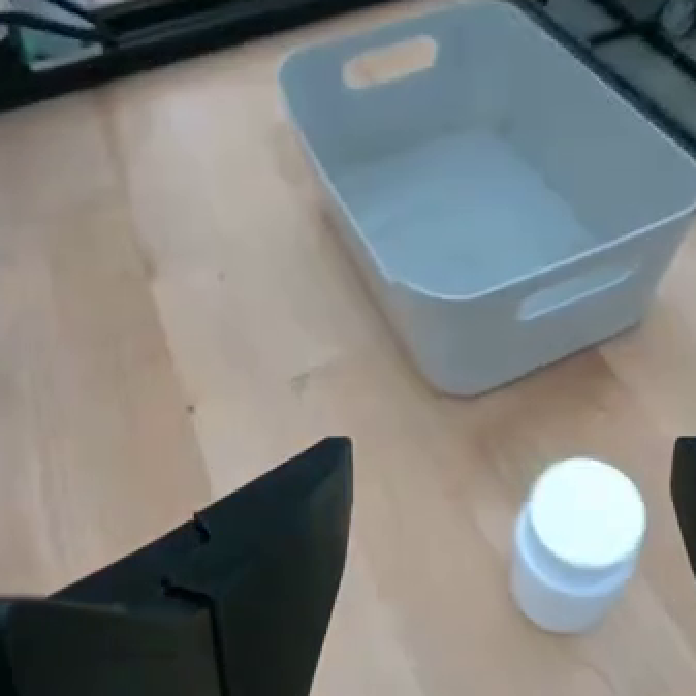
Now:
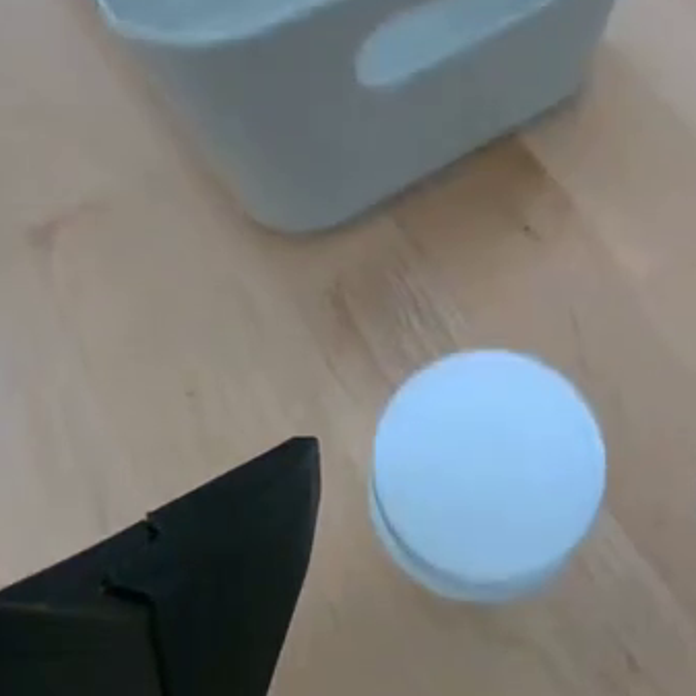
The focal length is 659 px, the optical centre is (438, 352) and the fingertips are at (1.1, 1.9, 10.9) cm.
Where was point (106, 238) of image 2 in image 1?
[337, 387]
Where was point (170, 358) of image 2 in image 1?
[375, 465]
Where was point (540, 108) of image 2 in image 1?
[613, 332]
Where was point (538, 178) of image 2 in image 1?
[608, 375]
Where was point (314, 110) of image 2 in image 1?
[490, 330]
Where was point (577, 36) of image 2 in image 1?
[641, 292]
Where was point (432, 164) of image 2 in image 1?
[544, 361]
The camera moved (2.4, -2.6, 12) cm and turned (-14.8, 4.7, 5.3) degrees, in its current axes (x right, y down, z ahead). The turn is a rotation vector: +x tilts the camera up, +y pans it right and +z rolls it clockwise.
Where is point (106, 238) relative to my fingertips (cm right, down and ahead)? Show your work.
In image 1: (337, 387)
Lens distortion: small
Without the rotation = (337, 387) rotated by (14.8, -4.7, -5.3) degrees = (274, 226)
Parallax in x = 274 - 106 = 168 px
Pixels from centre = 274 - 438 = -164 px
Depth = (focal length * move right - pixels from centre * move ahead) / parallax = (659 * 2.4 - (-164) * 12) / 168 = (1581.6 - (-1968)) / 168 = 3549.6 / 168 = 21.1 cm
Right of the camera = (x - centre x) * depth / focal length = (106 - 438) * 21.1 / 659 = -10.6 cm
Down from the camera = (y - centre y) * depth / focal length = (238 - 352) * 21.1 / 659 = -3.7 cm
Offset = (right, down, depth) - fingertips = (-10.6, -3.7, 21.1) - (1.1, 1.9, 10.9) = (-11.7, -5.6, 10.2) cm
If I closed now, would that point be between the fingertips? no
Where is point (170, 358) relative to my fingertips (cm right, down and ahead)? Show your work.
In image 1: (375, 465)
Lens distortion: small
Without the rotation = (375, 465) rotated by (14.8, -4.7, -5.3) degrees = (324, 302)
Parallax in x = 324 - 170 = 154 px
Pixels from centre = 324 - 438 = -114 px
Depth = (focal length * move right - pixels from centre * move ahead) / parallax = (659 * 2.4 - (-114) * 12) / 154 = (1581.6 - (-1368)) / 154 = 2949.6 / 154 = 19.2 cm
Right of the camera = (x - centre x) * depth / focal length = (170 - 438) * 19.2 / 659 = -7.8 cm
Down from the camera = (y - centre y) * depth / focal length = (358 - 352) * 19.2 / 659 = 0.2 cm
Offset = (right, down, depth) - fingertips = (-7.8, 0.2, 19.2) - (1.1, 1.9, 10.9) = (-8.9, -1.7, 8.3) cm
If I closed now, would that point be between the fingertips? no
